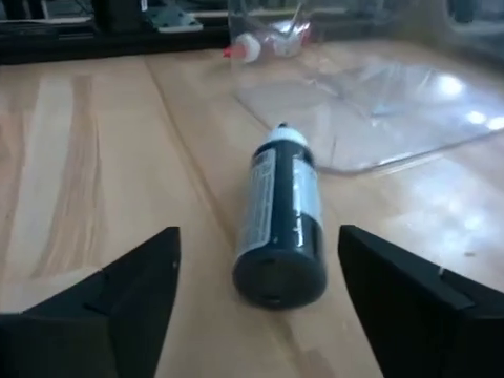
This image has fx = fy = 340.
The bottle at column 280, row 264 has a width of 1.2 inches.
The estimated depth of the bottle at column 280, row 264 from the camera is 4.7 inches.
